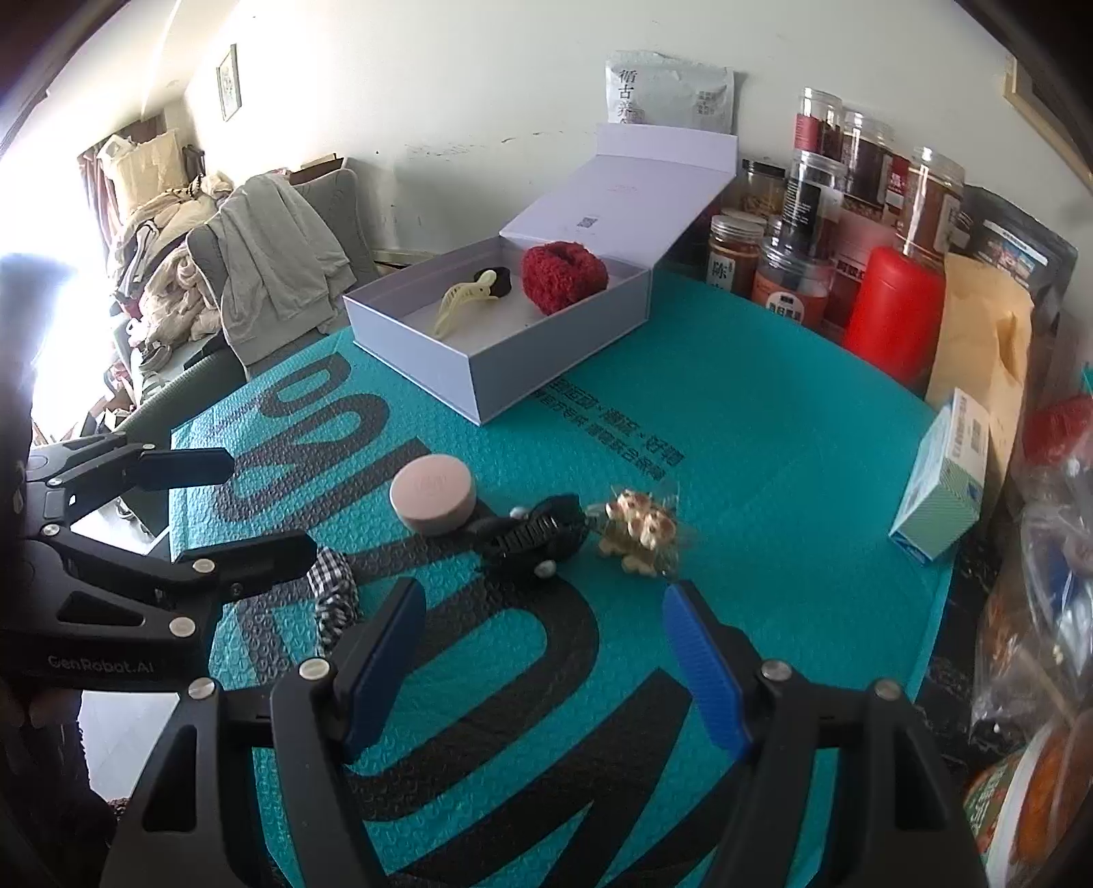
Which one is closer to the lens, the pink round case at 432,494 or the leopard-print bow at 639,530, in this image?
leopard-print bow

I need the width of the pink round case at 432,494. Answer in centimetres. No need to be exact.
5

